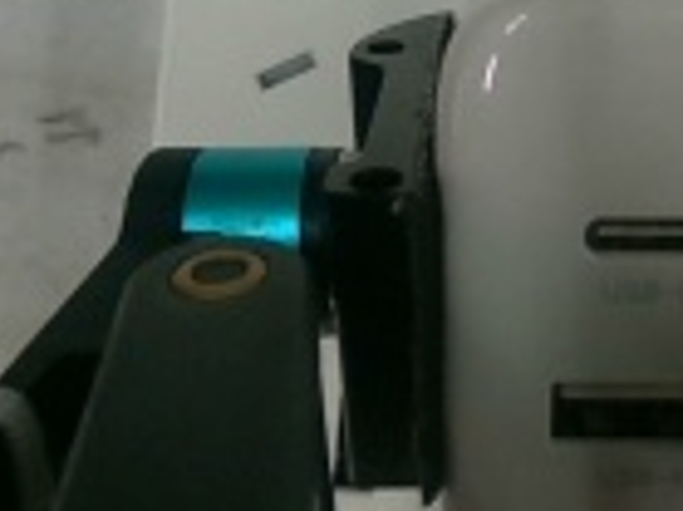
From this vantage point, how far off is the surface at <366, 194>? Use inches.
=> 3.1 inches.
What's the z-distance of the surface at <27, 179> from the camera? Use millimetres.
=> 173 millimetres.
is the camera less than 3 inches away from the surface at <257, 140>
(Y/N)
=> N.
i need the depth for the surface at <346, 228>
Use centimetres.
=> 7.9 centimetres.
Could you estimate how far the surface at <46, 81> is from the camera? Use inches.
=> 6.8 inches.
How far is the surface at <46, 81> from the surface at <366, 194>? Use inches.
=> 4.2 inches.
